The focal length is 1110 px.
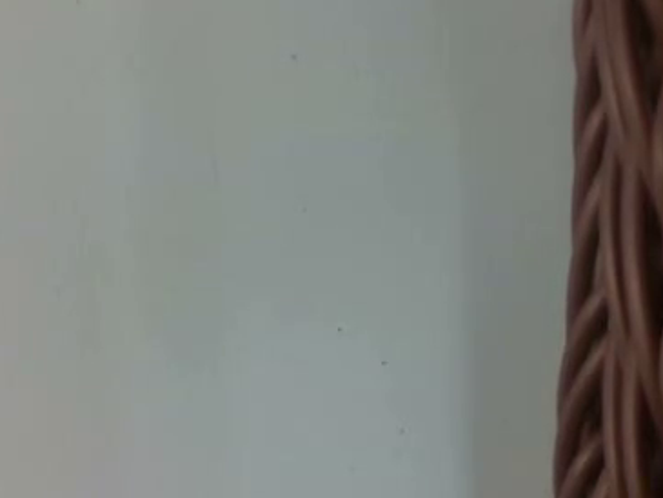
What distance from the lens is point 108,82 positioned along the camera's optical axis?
0.25 m

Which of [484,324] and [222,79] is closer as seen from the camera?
[222,79]

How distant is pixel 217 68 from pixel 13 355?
3.12 inches

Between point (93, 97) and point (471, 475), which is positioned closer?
point (93, 97)

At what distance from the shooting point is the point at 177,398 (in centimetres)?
26.0

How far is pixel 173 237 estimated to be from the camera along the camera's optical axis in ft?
0.84

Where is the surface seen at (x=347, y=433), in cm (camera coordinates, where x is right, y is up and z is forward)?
(0.4, -4.7, 28.0)

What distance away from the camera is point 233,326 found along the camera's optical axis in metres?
0.27

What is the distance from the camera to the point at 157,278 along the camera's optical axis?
0.26 metres

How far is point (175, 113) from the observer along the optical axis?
10.08 inches

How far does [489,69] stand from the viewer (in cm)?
29.1

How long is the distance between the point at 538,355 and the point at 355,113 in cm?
8.6

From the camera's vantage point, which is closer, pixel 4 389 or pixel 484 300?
pixel 4 389

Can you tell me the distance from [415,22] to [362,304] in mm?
71

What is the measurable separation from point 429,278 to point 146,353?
7.7 cm

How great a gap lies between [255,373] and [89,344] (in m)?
0.04

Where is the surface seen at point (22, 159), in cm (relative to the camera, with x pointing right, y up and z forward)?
(-6.6, 1.9, 24.2)

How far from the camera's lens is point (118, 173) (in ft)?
0.82

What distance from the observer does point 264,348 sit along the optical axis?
26.9 centimetres

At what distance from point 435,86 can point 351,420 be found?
8.7 cm

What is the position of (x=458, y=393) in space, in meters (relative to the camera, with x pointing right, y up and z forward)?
(0.034, -0.038, 0.294)
